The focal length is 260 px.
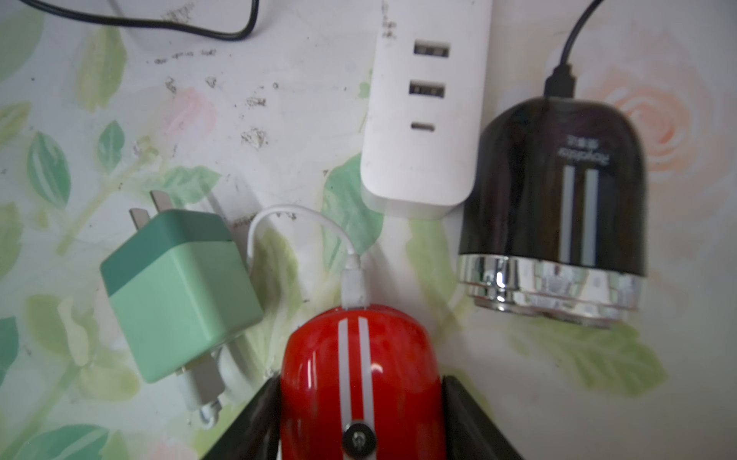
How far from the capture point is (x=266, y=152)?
119 millimetres

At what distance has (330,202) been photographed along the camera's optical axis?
0.115 m

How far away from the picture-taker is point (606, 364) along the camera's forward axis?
10.5cm

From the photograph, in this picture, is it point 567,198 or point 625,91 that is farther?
point 625,91

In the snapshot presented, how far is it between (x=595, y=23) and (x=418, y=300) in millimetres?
140

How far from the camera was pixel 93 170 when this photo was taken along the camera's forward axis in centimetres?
12.3

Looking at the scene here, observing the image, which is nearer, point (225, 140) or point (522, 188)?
point (522, 188)

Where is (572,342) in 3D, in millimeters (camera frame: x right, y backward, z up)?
(87, -106, -39)

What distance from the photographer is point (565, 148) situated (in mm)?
82

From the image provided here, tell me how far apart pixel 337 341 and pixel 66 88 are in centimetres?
17.6

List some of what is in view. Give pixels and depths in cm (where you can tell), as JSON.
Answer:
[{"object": "red shaver", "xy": [359, 346], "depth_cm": 7.6}, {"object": "white power strip", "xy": [426, 159], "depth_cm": 9.1}, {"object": "white cable", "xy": [294, 211]}, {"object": "green charger", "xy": [179, 294], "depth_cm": 9.1}]

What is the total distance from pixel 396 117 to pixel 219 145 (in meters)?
0.083

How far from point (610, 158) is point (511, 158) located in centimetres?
3.0

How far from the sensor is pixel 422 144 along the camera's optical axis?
0.300 ft

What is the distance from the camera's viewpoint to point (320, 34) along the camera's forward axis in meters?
0.122

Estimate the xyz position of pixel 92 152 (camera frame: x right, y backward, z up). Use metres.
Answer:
(-0.129, -0.123, 0.040)

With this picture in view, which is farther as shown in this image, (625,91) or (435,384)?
(625,91)

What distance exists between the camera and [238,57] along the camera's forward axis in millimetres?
123
